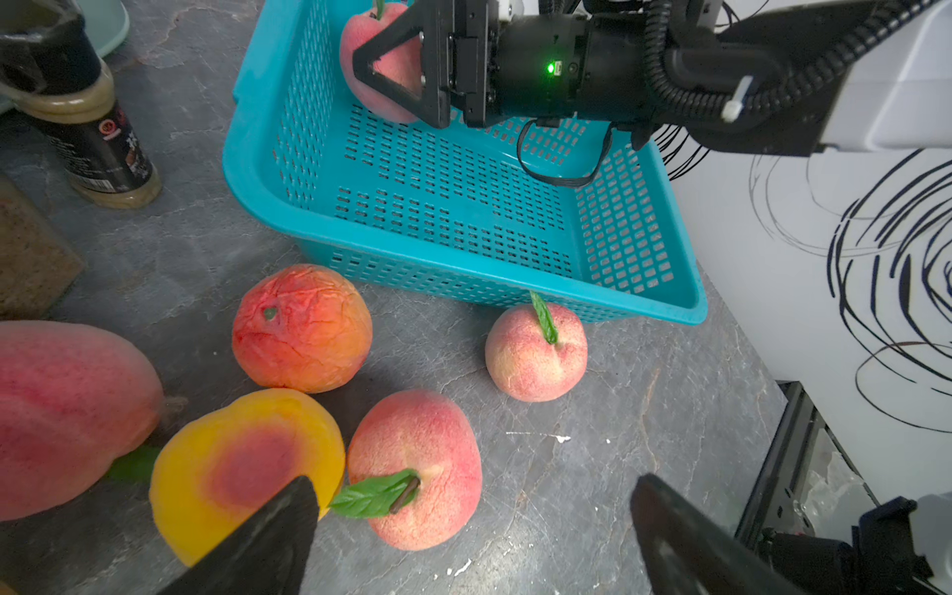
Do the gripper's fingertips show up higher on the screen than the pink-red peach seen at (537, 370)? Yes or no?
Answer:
No
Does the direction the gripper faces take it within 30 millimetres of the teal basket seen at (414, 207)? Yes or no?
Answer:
No
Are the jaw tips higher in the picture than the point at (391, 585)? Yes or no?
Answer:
Yes
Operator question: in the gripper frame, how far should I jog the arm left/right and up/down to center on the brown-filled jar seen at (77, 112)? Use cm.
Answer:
Left: 18.5 centimetres, up: 9.2 centimetres
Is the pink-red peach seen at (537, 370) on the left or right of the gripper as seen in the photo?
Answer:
Right
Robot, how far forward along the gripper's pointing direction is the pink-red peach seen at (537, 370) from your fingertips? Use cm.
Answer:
12.5 centimetres
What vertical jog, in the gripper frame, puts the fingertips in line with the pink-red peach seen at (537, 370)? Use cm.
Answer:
Down: 5.8 centimetres
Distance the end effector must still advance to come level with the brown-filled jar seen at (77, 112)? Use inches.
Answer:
4.5 inches
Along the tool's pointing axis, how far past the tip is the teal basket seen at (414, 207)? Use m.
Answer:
0.254 metres
